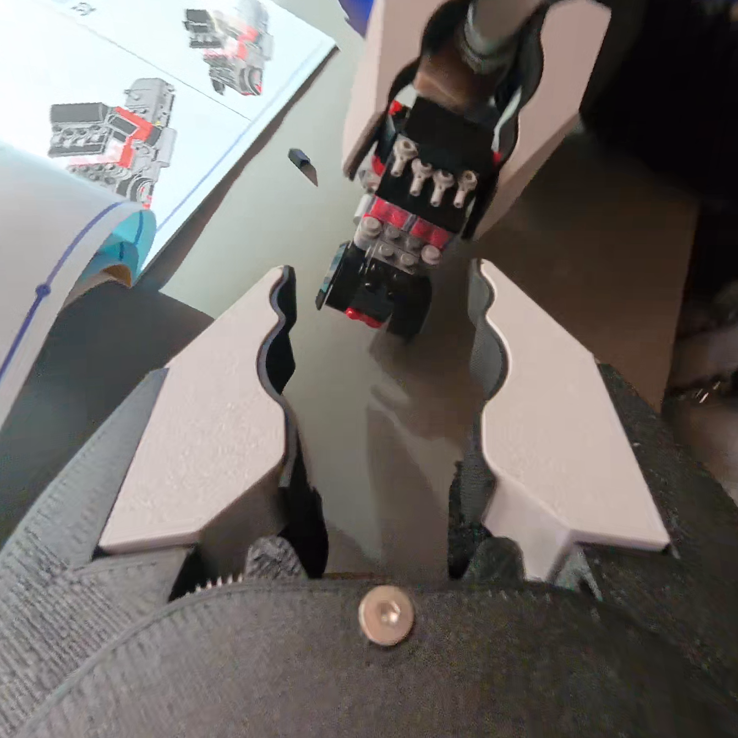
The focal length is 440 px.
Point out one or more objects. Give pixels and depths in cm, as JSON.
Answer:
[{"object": "partly built lego model", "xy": [405, 245], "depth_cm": 14.9}, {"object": "open instruction booklet", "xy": [97, 85], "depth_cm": 17.7}]

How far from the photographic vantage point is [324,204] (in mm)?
199

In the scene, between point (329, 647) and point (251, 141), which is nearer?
point (329, 647)

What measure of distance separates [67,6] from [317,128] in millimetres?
119

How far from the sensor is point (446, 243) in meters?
0.150

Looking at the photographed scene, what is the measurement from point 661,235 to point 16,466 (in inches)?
14.46

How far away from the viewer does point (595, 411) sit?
0.081 metres

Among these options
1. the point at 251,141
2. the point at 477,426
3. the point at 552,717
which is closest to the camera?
the point at 552,717

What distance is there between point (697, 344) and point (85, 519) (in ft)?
1.042

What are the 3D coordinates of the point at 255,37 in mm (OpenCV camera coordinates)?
(-60, -178, 219)

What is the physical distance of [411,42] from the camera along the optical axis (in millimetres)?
148

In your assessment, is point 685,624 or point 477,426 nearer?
point 685,624

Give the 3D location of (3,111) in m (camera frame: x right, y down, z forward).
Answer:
(-0.134, -0.096, 0.159)

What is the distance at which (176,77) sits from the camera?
19.2 centimetres

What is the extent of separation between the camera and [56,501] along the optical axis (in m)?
0.072

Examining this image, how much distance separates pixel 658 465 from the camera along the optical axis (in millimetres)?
72

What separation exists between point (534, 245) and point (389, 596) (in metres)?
0.231

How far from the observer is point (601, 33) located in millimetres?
152
